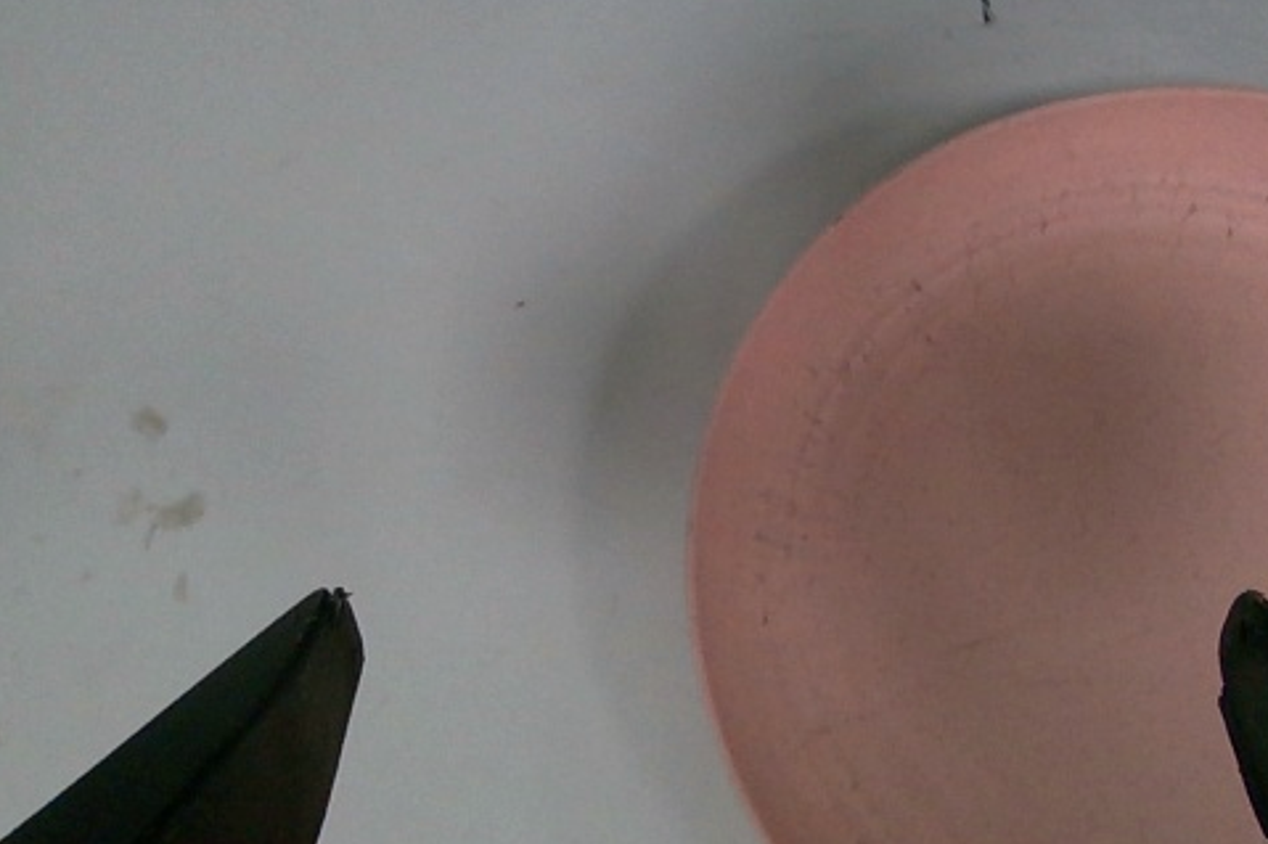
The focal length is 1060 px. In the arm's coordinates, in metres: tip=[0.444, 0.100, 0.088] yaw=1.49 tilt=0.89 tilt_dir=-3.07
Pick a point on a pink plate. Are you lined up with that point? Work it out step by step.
Pink plate: at (1160, 350)
Spot straight below the gripper: (817, 699)
Gap right in the picture ≈ 0.086 m
Gap up in the picture ≈ 0.082 m
Picture right, in the arm's axes = (cos(yaw), sin(yaw)) = (cos(1.49), sin(1.49)) = (0.081, 0.997)
Picture up, in the arm's axes = (-sin(yaw), cos(yaw)) = (-0.997, 0.081)
Move = gap right × picture right + gap up × picture up = 0.086 × (0.081, 0.997) + 0.082 × (-0.997, 0.081) = (-0.075, 0.092) m
Target = tip + move = (0.444, 0.100) + (-0.075, 0.092) = (0.369, 0.192) m
Distance to move = √((-0.075)² + 0.092²) = 0.119 m
Lined up (within 0.02 m)? 0.119 ≥ 0.02, so no
